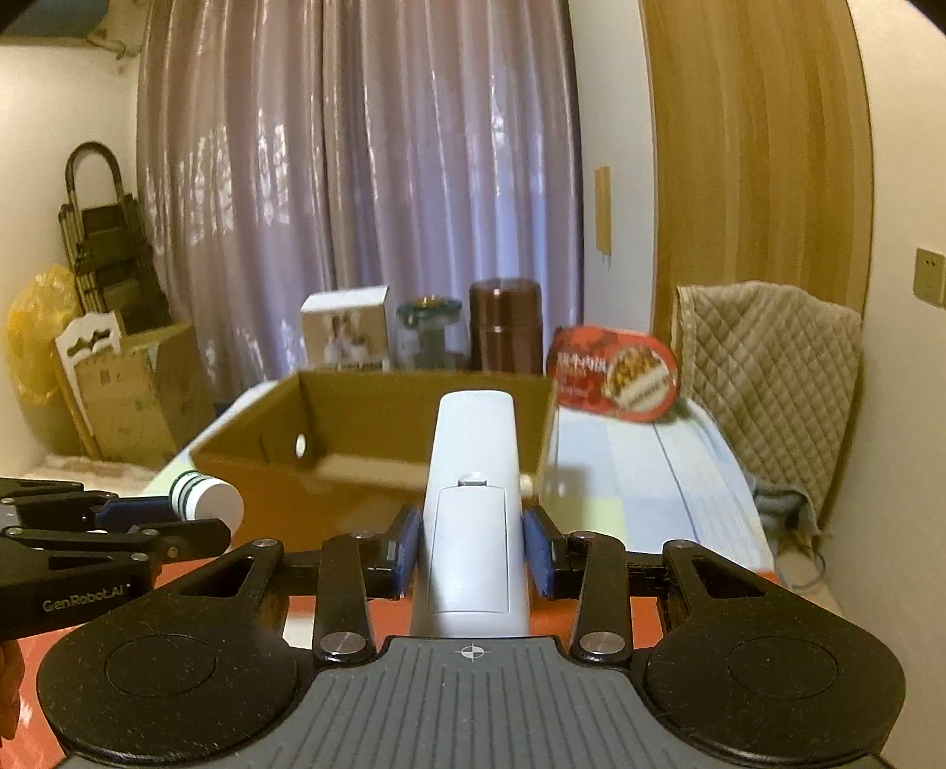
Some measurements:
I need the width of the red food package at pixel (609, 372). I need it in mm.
128 mm
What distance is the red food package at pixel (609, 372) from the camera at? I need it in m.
0.630 m
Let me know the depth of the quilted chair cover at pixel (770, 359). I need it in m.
0.632 m
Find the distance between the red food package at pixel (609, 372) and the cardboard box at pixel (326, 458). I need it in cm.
42.3 cm
